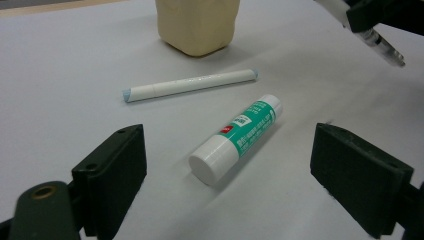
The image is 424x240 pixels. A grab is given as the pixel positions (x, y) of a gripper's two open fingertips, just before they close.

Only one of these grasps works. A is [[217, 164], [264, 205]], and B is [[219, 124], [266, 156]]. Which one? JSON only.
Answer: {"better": "B", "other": "finger_hits_object"}

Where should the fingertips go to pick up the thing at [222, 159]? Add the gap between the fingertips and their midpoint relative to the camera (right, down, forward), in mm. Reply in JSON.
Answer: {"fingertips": [[220, 125], [264, 156]], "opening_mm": 45, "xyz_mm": [25, 17, 180]}

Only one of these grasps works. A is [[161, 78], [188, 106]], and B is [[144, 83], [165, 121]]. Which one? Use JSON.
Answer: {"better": "A", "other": "off_balance"}

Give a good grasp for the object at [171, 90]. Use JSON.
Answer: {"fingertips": [[192, 75], [206, 100]]}

